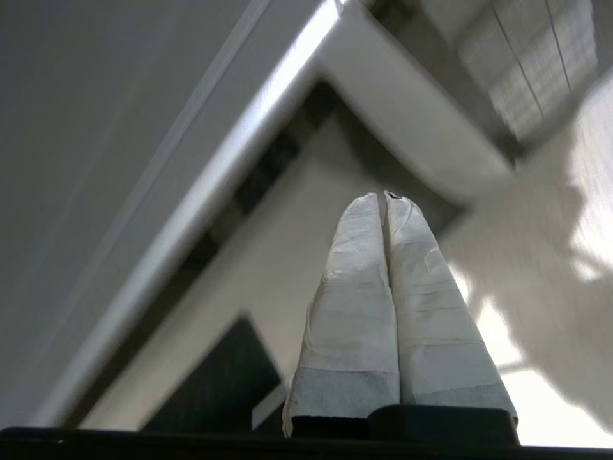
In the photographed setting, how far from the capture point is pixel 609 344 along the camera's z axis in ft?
0.998

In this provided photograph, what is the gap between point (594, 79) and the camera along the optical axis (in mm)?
274

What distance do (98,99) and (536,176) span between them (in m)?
0.338

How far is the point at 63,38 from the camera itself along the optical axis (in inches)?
10.46

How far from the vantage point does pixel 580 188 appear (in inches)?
12.91

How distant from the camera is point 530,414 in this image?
33.3 centimetres

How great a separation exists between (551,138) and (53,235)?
15.06 inches

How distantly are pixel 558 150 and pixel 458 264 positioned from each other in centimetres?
13.4

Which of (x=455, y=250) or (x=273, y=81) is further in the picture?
(x=455, y=250)

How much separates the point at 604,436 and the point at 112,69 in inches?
16.52

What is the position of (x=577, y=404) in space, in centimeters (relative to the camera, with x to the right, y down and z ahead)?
(21.8, 14.1, 31.2)

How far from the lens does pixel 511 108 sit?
9.28 inches

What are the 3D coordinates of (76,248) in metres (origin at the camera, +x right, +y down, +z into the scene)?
(-0.121, 0.010, 0.230)

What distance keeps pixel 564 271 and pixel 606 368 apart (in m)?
0.081

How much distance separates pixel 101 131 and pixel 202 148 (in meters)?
0.084

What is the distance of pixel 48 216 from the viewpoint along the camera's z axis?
10.00 inches

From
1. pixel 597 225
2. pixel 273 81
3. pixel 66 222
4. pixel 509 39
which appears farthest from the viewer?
pixel 597 225

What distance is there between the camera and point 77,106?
24.3cm

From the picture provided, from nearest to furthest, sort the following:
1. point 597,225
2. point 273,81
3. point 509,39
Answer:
1. point 273,81
2. point 509,39
3. point 597,225

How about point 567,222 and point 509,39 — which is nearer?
point 509,39

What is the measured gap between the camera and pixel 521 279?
349 millimetres

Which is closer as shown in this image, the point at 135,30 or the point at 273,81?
the point at 273,81

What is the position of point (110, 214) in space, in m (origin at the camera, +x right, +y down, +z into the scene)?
(-0.096, -0.007, 0.210)
